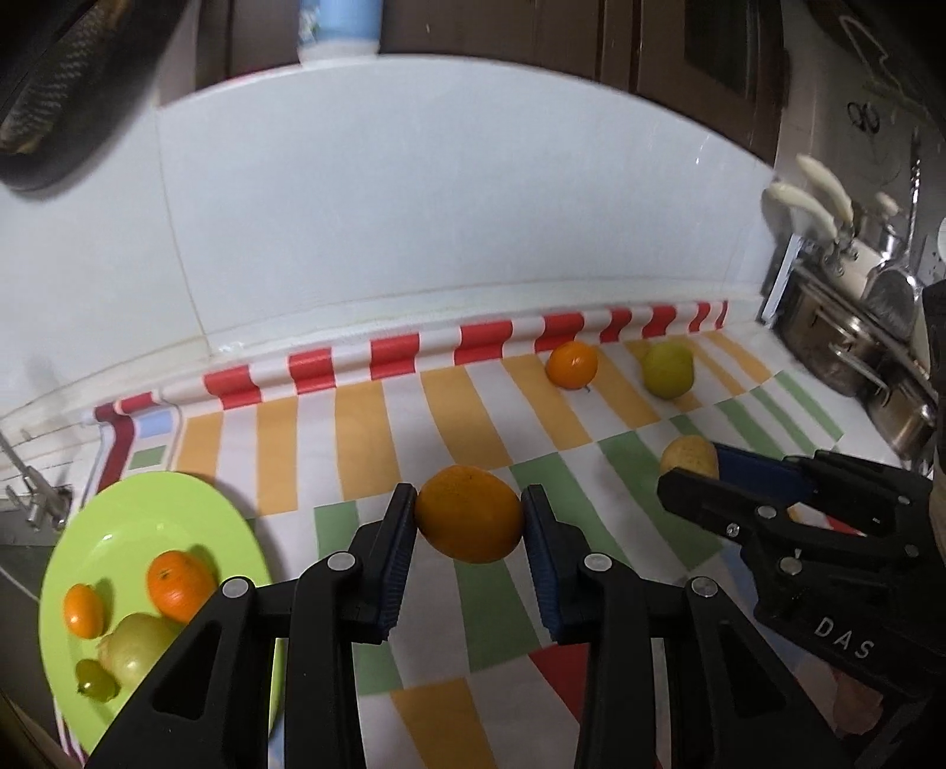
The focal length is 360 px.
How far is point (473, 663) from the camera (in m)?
0.14
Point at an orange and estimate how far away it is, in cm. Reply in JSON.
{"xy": [467, 513], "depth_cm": 10.5}
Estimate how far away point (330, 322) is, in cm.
26.6
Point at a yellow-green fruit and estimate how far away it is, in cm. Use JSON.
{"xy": [668, 361], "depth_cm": 26.7}
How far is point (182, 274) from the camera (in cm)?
19.3
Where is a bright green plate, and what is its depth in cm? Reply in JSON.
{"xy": [198, 527], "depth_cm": 16.3}
